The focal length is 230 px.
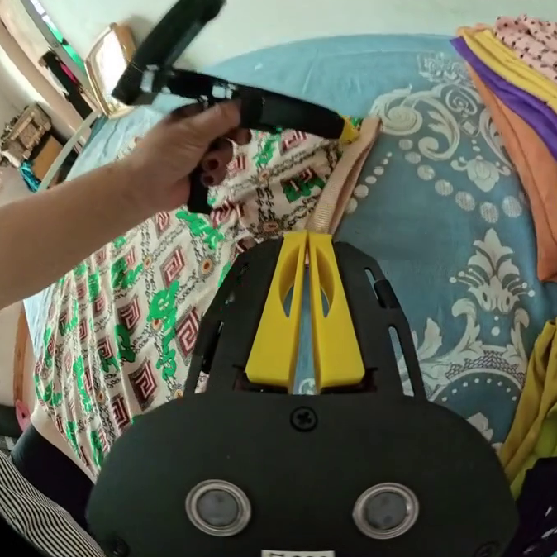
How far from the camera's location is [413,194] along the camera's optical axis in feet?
0.65

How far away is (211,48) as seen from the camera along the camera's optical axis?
516 millimetres

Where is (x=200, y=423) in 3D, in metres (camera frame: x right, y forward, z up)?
(-0.019, 0.050, -0.035)

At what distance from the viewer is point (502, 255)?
145 mm

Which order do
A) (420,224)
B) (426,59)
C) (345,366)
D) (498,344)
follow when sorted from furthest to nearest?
(426,59)
(420,224)
(498,344)
(345,366)

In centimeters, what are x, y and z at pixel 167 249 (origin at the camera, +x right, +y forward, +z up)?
(-16.0, 31.2, 3.7)

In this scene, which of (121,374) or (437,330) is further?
(121,374)

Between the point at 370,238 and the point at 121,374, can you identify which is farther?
the point at 121,374

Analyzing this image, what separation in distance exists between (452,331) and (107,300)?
0.46 meters

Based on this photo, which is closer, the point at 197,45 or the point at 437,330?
the point at 437,330

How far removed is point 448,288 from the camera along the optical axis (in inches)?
6.36

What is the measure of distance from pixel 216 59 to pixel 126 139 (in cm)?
41.5

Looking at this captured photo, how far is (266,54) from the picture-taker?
42.9cm

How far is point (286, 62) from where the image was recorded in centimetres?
37.6

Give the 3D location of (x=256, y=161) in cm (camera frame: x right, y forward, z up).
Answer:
(-3.3, 29.8, 16.3)

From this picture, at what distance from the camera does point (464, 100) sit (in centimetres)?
19.5

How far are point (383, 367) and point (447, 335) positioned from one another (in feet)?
0.45

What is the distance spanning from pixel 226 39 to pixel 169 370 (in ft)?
2.89

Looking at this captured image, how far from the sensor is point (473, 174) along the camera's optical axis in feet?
0.56

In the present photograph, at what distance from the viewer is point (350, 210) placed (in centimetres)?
22.1

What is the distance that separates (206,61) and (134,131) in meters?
0.36

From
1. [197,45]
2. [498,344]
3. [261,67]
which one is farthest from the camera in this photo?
[197,45]

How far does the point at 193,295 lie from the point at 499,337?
0.31 m
